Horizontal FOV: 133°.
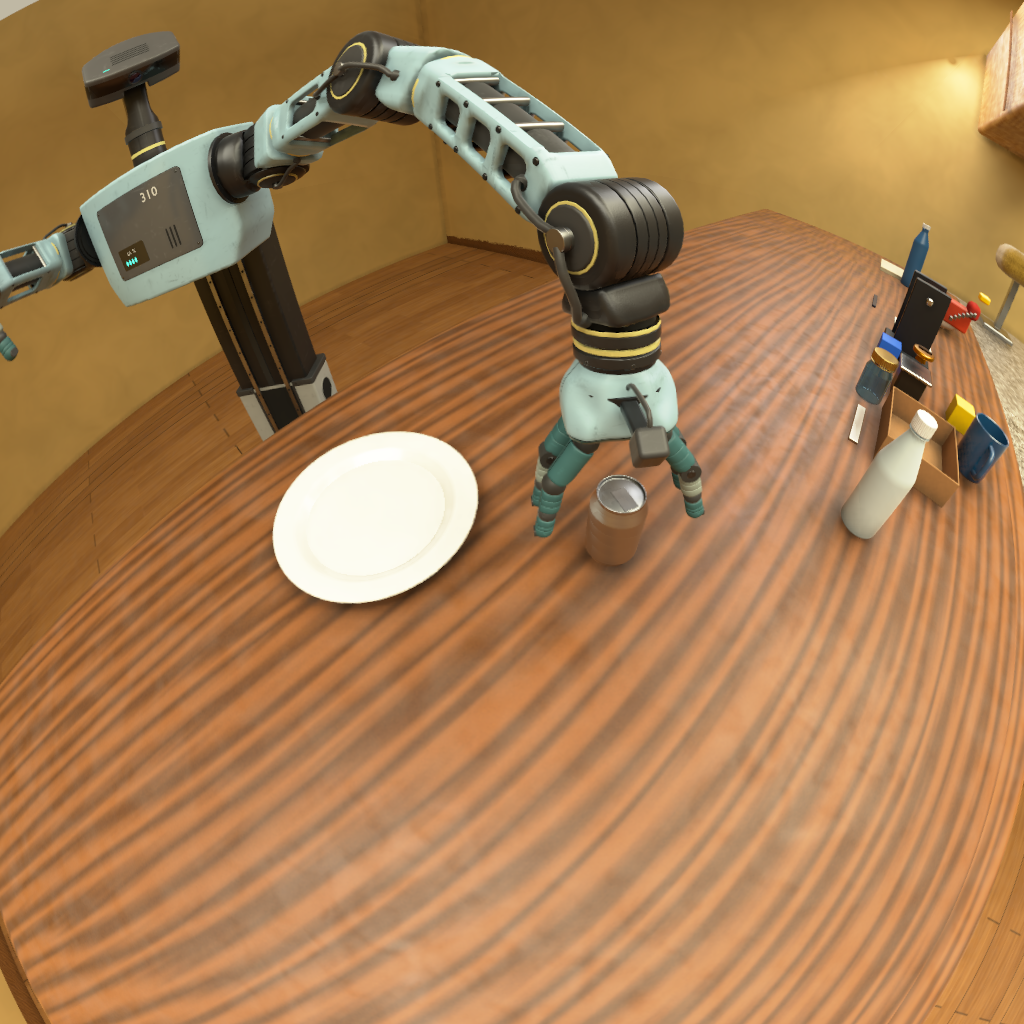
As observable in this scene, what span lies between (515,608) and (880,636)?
38.9 cm

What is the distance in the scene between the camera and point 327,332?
294.6 cm

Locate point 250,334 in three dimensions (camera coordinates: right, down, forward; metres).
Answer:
(-0.554, -0.376, 0.772)

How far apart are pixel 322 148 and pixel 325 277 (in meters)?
3.756

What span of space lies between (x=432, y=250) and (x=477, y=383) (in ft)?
14.132

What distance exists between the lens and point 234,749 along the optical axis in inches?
12.16

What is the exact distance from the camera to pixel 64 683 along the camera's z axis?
32.7 cm

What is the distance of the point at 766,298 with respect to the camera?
2.701 ft

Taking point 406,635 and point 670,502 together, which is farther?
point 670,502

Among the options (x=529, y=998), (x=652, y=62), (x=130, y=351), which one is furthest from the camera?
(x=130, y=351)

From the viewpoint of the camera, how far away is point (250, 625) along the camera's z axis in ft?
1.281

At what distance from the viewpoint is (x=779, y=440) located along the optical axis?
0.521 metres

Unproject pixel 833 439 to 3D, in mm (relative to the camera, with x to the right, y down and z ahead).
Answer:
(468, -106, 521)

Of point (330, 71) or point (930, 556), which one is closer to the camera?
point (330, 71)

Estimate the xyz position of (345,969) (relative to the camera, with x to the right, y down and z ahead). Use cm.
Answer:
(-12.9, 35.4, 19.2)

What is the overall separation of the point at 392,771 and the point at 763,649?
34.1 centimetres

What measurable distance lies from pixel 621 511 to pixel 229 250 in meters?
0.666

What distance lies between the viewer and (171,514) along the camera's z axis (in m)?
0.498

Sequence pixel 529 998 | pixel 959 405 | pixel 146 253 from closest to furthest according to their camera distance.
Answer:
pixel 529 998
pixel 146 253
pixel 959 405

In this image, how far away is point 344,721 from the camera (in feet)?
1.089

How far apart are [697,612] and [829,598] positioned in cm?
15.8

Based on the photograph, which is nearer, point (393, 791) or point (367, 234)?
point (393, 791)

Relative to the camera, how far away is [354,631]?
15.22 inches
